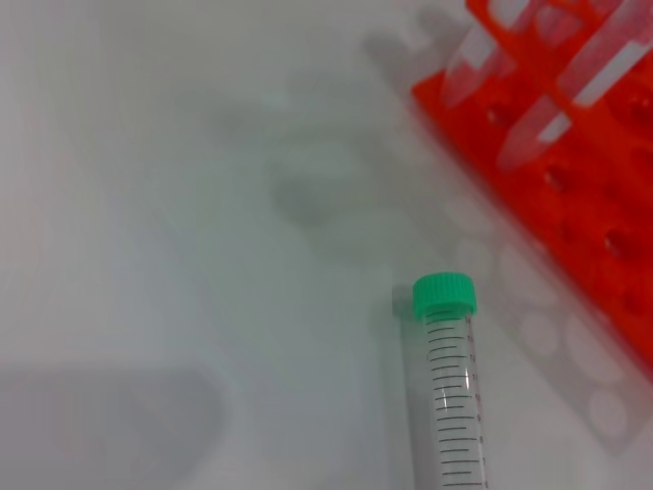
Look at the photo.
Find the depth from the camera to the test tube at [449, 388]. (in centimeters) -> 19 centimeters
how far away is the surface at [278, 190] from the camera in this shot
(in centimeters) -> 22 centimeters
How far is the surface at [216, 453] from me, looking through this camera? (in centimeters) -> 17 centimeters
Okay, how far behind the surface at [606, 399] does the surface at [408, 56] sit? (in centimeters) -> 5 centimeters
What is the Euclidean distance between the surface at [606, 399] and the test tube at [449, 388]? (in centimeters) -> 7 centimeters
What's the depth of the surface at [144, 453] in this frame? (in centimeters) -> 17 centimeters
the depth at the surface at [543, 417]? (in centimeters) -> 21 centimeters
